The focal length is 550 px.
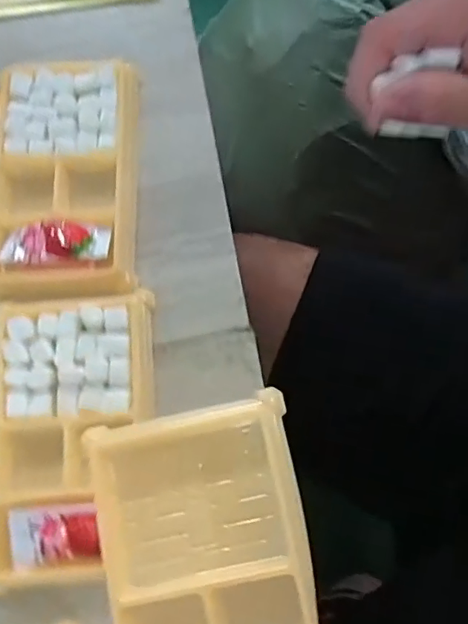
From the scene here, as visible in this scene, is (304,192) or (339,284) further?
(304,192)

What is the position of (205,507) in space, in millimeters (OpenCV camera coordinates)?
(-11, 75, 207)

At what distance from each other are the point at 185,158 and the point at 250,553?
20.4 cm

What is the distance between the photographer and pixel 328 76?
2.096ft

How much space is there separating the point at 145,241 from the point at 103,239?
0.076 ft

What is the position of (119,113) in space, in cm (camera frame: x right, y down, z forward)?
(-6.2, -10.7, 30.7)

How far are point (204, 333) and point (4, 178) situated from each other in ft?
0.440

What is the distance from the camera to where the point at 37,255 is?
28.0 cm

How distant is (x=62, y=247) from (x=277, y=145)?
452mm

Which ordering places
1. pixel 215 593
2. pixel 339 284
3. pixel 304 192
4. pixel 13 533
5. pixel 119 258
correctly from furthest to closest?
pixel 304 192 → pixel 339 284 → pixel 119 258 → pixel 13 533 → pixel 215 593

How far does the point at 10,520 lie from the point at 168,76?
25.0 centimetres

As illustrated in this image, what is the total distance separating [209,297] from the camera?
0.285m

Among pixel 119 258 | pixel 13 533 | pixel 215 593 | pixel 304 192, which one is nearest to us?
pixel 215 593

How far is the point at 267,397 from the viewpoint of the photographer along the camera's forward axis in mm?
211

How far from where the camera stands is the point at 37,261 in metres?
0.280

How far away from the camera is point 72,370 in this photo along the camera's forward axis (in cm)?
26.7

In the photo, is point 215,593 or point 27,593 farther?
point 27,593

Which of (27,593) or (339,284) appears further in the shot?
(339,284)

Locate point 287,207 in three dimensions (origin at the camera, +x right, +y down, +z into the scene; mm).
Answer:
(68, -130, 699)

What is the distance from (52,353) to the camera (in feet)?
0.889

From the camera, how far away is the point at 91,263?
10.97 inches

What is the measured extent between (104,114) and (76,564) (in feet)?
0.748

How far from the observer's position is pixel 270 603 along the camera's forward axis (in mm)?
189
